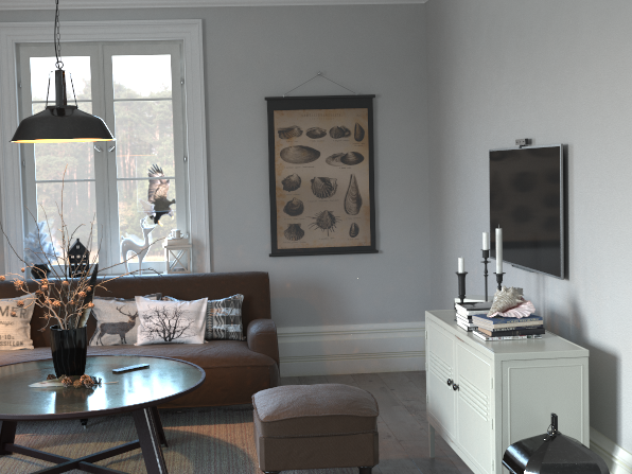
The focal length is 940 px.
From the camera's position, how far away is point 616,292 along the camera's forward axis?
12.4ft

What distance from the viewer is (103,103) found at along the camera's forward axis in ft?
21.6

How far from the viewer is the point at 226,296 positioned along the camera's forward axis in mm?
6112

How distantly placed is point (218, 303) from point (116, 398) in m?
1.78

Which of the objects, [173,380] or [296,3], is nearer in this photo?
[173,380]

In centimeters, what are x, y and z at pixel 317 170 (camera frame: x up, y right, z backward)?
(48, 1, -671)

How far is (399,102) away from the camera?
679cm

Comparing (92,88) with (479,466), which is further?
(92,88)

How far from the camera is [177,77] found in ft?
21.8

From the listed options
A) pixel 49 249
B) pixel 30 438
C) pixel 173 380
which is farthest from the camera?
pixel 49 249

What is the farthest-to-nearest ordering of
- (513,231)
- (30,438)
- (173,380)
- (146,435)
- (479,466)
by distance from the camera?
(30,438) > (513,231) > (173,380) > (146,435) > (479,466)

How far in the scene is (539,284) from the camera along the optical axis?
466 cm

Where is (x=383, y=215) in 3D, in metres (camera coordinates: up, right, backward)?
(0.15, 0.49, -6.84)

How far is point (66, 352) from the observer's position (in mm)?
4496

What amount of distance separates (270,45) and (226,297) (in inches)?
73.1

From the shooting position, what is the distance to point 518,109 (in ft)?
16.0

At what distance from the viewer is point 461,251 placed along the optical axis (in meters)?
6.04

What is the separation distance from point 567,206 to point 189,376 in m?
1.97

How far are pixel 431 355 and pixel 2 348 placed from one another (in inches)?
106

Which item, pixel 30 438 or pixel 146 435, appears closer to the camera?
pixel 146 435

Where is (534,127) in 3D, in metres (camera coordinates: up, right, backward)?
(0.53, 1.07, -4.64)

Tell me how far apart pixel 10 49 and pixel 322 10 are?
7.23 ft

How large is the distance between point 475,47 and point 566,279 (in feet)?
6.03
